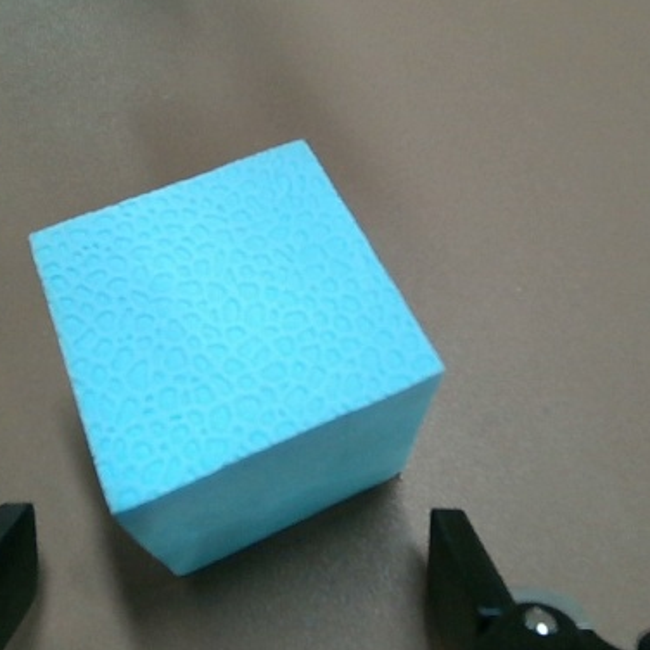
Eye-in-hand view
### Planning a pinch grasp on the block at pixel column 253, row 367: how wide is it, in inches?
about 2.3 in

